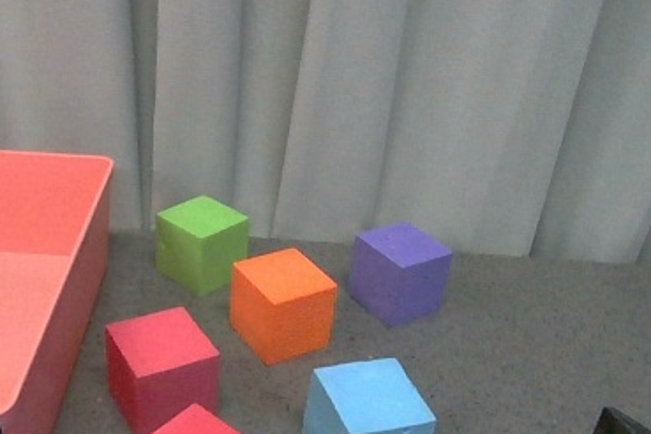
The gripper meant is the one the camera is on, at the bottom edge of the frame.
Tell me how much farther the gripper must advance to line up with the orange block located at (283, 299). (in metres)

0.378 m

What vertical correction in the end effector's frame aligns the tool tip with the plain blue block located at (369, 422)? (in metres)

down: 0.206 m

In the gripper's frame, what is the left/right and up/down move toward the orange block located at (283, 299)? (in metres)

right: 0.034 m, down: 0.194 m

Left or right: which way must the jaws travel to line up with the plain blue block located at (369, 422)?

right

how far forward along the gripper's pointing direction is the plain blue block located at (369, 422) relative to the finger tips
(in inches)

9.8 in

